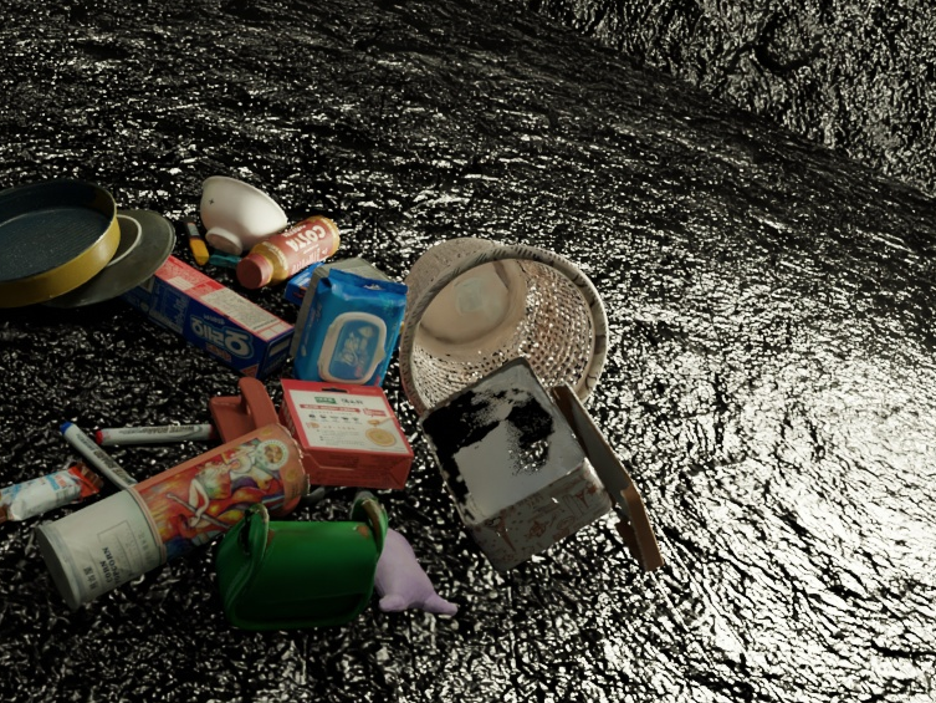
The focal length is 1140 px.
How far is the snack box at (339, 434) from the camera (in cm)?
113.5
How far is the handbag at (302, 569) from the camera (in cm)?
92.8
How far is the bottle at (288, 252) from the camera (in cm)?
143.6
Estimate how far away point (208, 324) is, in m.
1.240
